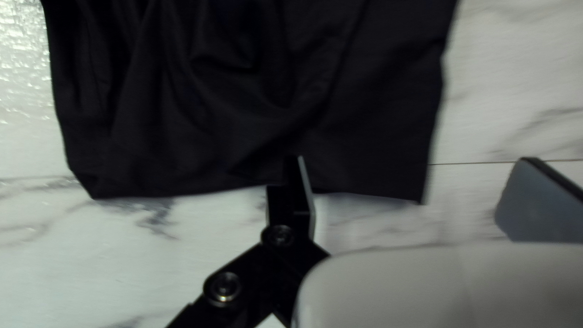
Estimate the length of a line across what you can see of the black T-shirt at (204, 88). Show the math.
Physical size: about 27.8 cm
Edges: (53, 88), (441, 88)
Apparent size = 441 - 53 = 388 px
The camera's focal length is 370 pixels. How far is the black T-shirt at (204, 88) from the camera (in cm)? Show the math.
Distance = focal length * physical size / apparent size = 370 * 27.8 / 388 = 26.5 cm
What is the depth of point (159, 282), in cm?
29.9
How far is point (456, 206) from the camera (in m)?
0.316
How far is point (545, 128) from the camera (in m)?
0.310
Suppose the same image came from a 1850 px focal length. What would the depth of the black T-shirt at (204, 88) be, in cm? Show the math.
Distance = focal length * physical size / apparent size = 1850 * 27.8 / 388 = 132.6 cm
